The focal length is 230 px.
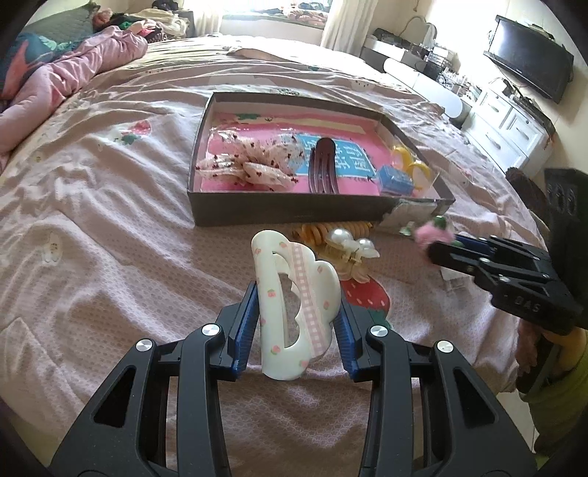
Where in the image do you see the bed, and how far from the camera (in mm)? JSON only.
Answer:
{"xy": [110, 228], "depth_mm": 146}

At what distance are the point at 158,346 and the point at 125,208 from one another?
0.159 metres

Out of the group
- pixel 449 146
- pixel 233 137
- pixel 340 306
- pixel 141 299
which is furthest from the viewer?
pixel 449 146

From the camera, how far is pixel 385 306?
0.166 metres

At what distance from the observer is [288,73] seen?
48.8 cm

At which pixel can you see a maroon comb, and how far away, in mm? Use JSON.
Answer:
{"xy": [323, 167], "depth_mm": 248}

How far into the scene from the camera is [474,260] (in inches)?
4.98

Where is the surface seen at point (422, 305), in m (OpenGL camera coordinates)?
(0.115, -0.064, -0.173)

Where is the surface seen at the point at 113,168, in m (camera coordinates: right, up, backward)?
(-0.208, 0.076, -0.193)

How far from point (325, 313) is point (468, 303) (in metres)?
0.199

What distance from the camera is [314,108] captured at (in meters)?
0.332

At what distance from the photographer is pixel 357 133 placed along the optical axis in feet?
1.146

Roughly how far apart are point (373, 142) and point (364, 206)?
0.660 feet

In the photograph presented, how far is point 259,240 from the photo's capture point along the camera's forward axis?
0.383 feet

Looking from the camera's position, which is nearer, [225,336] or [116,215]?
[225,336]

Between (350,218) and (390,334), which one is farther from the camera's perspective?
(350,218)

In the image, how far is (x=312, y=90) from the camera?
433 mm

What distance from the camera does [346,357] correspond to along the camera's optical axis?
2.93 inches

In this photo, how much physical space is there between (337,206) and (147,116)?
0.320m

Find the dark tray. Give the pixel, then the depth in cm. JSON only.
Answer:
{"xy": [294, 215], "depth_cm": 19.3}
